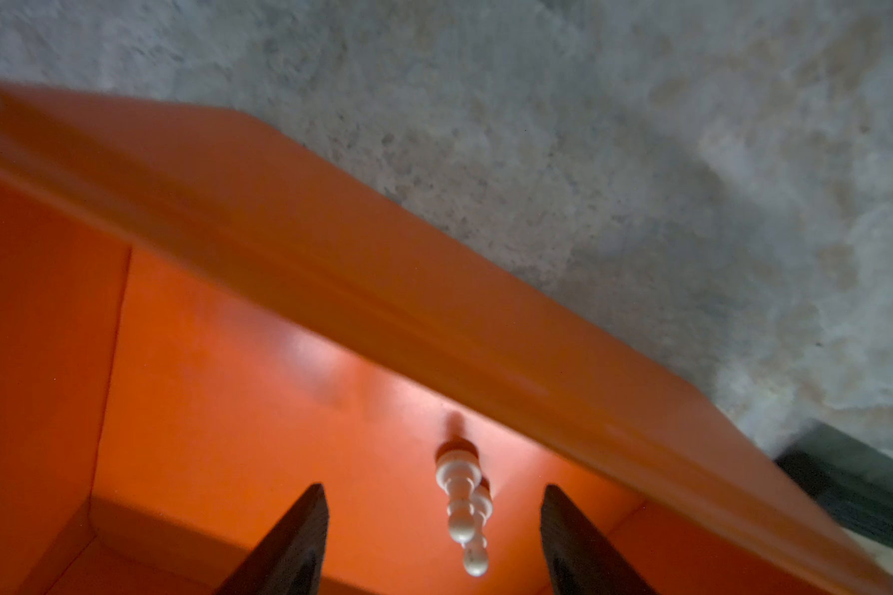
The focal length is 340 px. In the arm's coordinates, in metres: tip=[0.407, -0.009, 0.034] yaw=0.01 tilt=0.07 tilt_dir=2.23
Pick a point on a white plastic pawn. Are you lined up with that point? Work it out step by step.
White plastic pawn: pixel (457, 464)
Going straight down, the gripper lands at: (432, 439)
Gap right in the image ≈ 0.008 m
Gap up in the image ≈ -0.004 m
Image right, in the arm's axes = (cos(yaw), sin(yaw)) = (cos(0.01), sin(0.01)) = (1.000, 0.010)
Image up, in the arm's axes = (-sin(yaw), cos(yaw)) = (-0.010, 1.000)
Move = gap right × image right + gap up × image up = 0.008 × (1.000, 0.010) + (-0.004) × (-0.010, 1.000) = (0.008, -0.004) m
Target = tip + move = (0.407, -0.009) + (0.008, -0.004) = (0.415, -0.013) m
Distance to move = √(0.008² + (-0.004)²) = 0.009 m
Lined up (within 0.02 m)? 0.009 < 0.02, so yes
